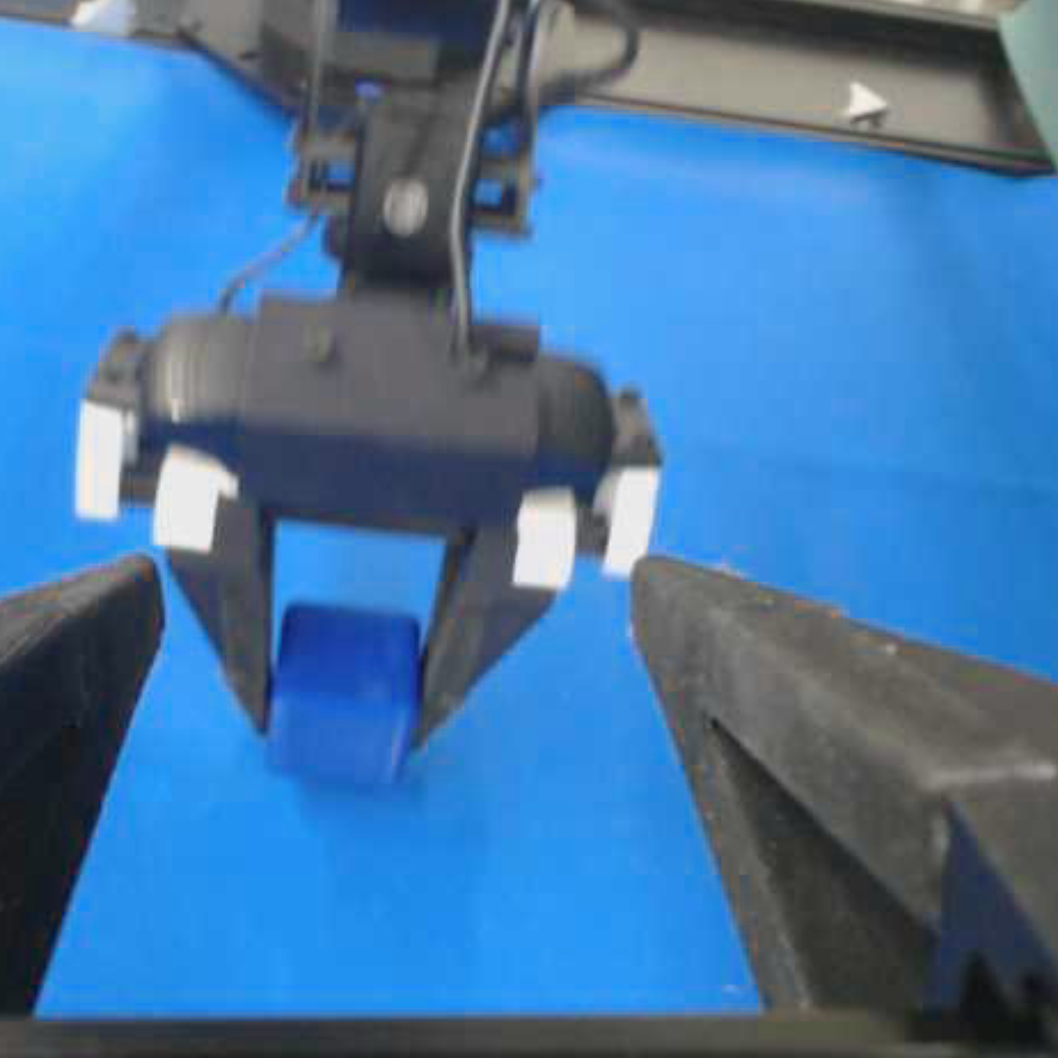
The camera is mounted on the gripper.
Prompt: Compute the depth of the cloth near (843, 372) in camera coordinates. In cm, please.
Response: 63.3 centimeters

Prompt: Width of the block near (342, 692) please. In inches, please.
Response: 1.5 inches

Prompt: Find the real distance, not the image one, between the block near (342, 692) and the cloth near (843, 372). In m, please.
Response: 0.339 meters

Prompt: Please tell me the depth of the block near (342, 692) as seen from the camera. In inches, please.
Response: 15.0 inches

